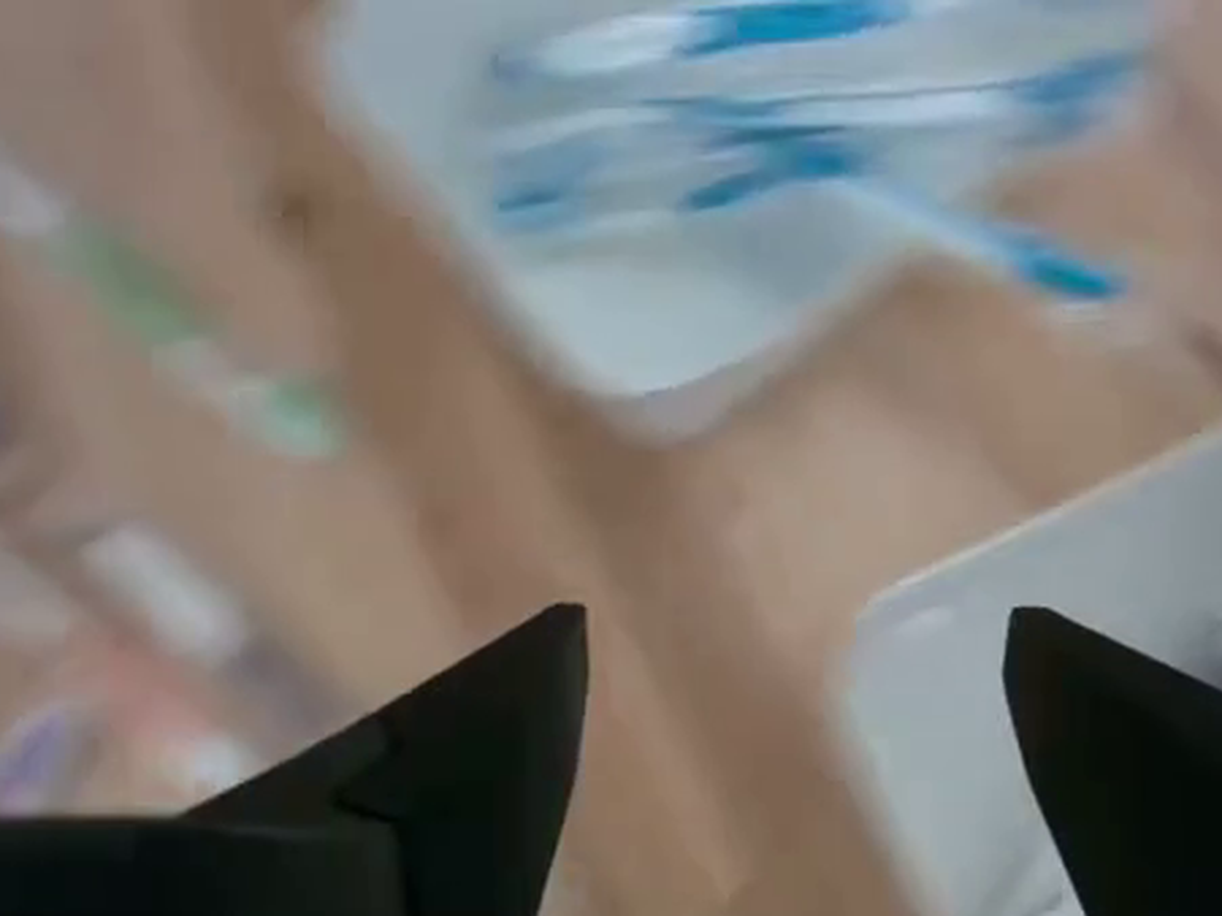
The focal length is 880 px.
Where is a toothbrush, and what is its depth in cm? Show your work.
Position in the image: (277, 407)
Edge pixels: (116, 326), (160, 268)
Apparent size = sqrt((160 - 116)^2 + (326 - 268)^2) = 73 px
True size ≈ 2.4 cm
Distance = focal length * true size / apparent size = 880 * 2.4 / 73 = 28.9 cm
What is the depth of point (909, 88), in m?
0.228
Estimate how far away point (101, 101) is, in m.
0.310
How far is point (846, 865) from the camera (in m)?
0.256
